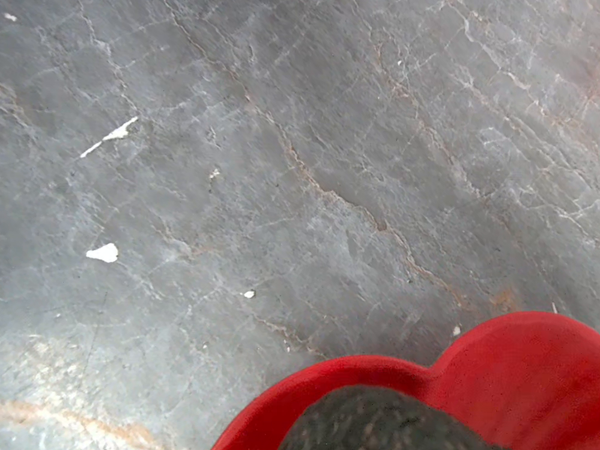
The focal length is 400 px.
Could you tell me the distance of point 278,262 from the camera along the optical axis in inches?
6.89

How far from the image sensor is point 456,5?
207mm

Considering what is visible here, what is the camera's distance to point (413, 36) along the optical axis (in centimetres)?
20.2

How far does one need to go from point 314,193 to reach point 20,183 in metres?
0.111

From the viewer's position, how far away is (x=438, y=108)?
0.638 feet

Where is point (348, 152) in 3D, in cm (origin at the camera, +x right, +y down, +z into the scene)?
(2.4, -3.1, 18.7)

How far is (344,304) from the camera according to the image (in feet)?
0.565

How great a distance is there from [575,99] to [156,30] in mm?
212

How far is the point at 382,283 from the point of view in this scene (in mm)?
175

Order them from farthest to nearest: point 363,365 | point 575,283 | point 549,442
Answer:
point 575,283 → point 549,442 → point 363,365

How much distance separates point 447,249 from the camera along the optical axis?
0.589ft

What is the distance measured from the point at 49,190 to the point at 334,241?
0.367ft

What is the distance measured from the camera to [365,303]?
173 millimetres

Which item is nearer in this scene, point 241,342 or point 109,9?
point 241,342

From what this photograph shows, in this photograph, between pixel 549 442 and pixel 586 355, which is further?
pixel 549 442

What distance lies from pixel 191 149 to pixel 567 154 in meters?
0.187

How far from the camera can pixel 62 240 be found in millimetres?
174

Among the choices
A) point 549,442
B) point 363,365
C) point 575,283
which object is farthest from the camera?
point 575,283

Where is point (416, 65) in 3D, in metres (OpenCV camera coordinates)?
(0.060, -0.075, 0.199)

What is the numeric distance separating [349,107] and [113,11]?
10.7 centimetres

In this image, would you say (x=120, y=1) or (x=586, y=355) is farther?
(x=120, y=1)

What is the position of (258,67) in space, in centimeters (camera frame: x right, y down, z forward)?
(-1.7, -6.7, 19.3)

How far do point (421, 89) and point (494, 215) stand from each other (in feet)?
0.228
